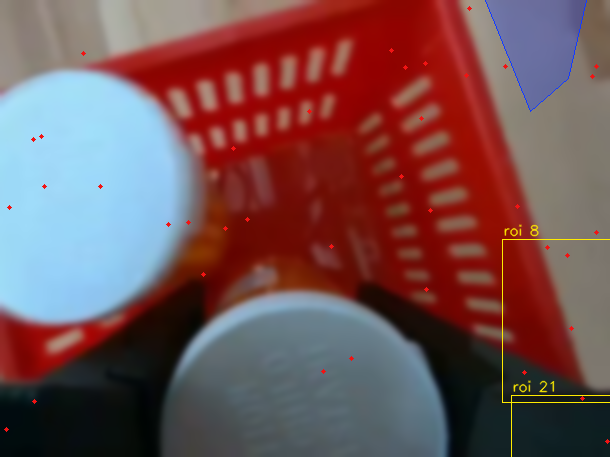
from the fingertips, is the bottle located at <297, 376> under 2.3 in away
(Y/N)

Y

